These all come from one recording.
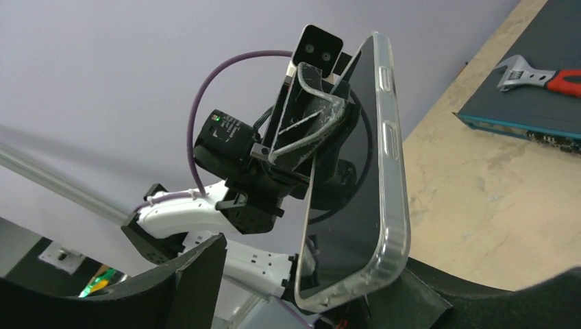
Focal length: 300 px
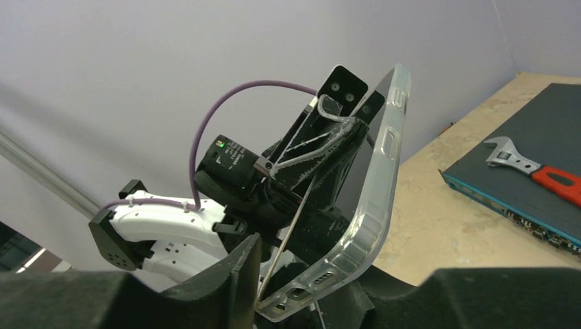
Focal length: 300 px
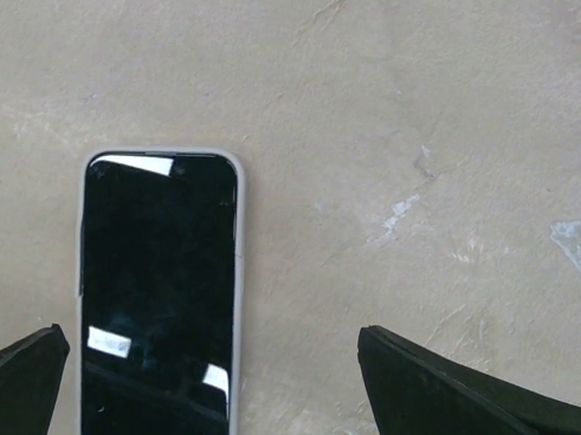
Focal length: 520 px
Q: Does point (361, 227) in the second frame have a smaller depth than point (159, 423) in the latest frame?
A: yep
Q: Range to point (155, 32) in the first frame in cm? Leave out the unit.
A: 64.8
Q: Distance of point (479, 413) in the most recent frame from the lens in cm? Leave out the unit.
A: 8.7
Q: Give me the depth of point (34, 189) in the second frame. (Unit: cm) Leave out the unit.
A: 82.6
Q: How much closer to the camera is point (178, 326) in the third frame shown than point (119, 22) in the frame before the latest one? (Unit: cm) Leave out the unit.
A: 35.2
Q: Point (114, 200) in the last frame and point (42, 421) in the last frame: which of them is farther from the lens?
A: point (114, 200) in the last frame
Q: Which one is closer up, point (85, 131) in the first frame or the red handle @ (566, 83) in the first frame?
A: red handle @ (566, 83) in the first frame
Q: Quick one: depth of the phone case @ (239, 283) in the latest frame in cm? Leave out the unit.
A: 22.7
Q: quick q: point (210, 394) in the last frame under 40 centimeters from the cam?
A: yep
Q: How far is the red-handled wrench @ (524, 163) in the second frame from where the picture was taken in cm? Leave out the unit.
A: 49.3
